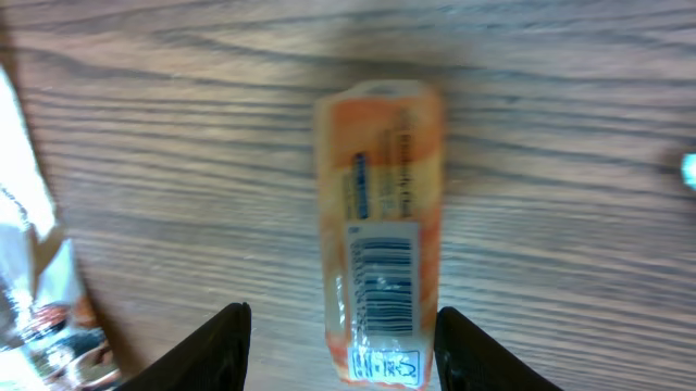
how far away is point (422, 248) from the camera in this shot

8.4 centimetres.

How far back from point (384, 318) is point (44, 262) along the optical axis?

6.6 centimetres.

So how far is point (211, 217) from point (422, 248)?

9.4 centimetres.

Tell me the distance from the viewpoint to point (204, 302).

15.8 centimetres.

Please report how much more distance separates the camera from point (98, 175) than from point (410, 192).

6.5 centimetres.

